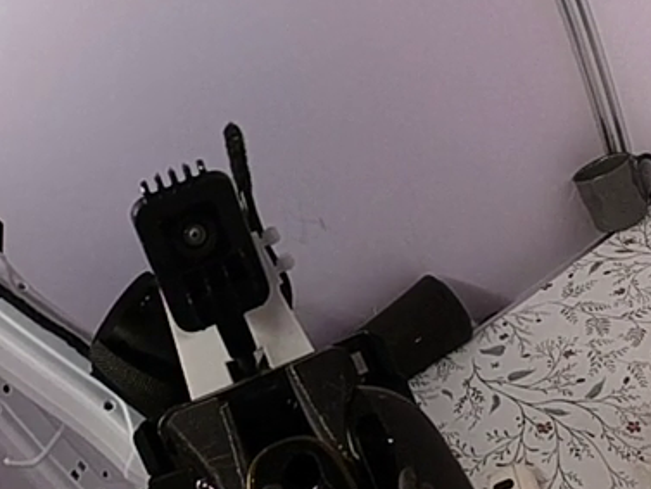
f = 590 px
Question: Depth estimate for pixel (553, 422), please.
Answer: 538 millimeters.

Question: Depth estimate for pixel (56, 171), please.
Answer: 593 millimeters.

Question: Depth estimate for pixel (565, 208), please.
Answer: 808 millimeters.

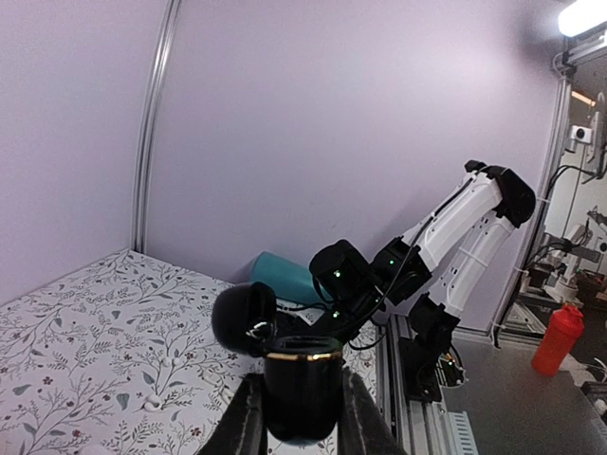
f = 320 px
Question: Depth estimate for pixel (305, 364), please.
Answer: 77 millimeters.

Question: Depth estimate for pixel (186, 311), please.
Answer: 622 millimeters.

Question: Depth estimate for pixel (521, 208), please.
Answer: 452 millimeters.

